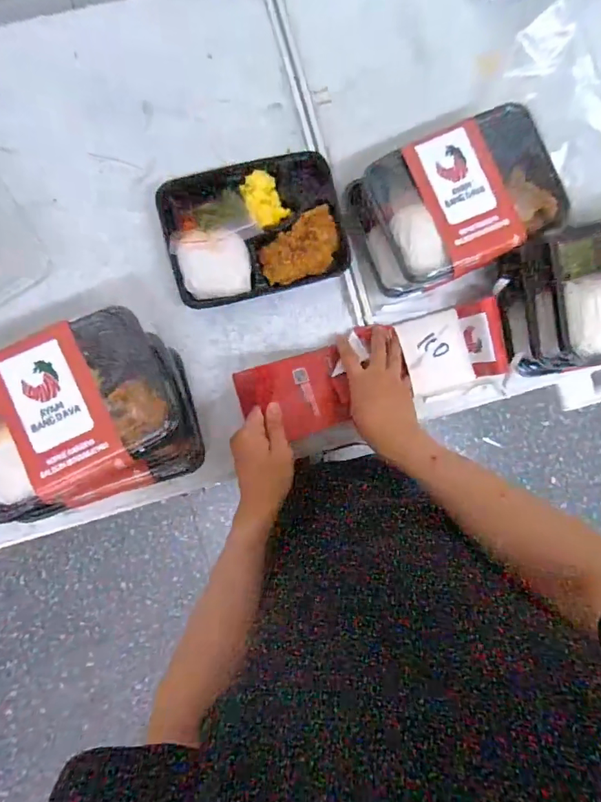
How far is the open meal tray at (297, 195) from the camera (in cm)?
62.6
